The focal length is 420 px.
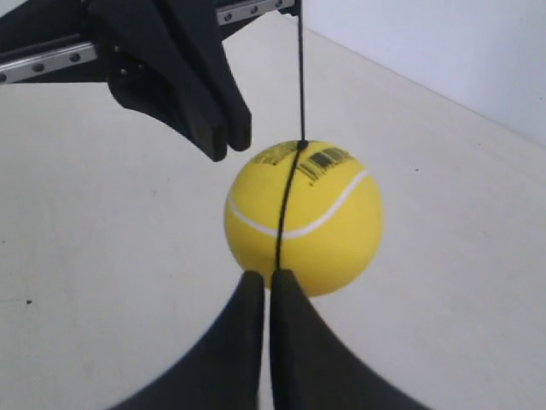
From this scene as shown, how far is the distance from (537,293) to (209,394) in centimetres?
29.8

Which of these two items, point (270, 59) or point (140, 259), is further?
point (270, 59)

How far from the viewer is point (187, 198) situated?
39.6 centimetres

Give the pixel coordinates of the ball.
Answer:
[328,225]

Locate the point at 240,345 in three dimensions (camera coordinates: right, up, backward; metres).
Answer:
(-0.006, -0.029, -0.078)

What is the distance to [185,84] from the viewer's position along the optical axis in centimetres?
14.3

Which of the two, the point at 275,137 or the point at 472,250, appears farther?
the point at 275,137

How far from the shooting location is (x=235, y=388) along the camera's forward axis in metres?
0.064

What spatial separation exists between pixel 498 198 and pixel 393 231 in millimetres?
107

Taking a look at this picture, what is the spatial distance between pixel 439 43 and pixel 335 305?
39.0 cm

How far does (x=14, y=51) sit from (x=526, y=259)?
13.49 inches

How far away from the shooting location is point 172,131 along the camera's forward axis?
1.663 feet

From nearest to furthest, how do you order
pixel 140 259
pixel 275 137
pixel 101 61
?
pixel 101 61 < pixel 140 259 < pixel 275 137

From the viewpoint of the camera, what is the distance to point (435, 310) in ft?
0.921

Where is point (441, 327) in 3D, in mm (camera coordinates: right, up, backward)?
(108, -89, -270)

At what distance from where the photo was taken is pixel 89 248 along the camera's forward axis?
346mm

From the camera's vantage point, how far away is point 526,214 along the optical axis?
35.5 cm

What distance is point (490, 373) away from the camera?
244 mm
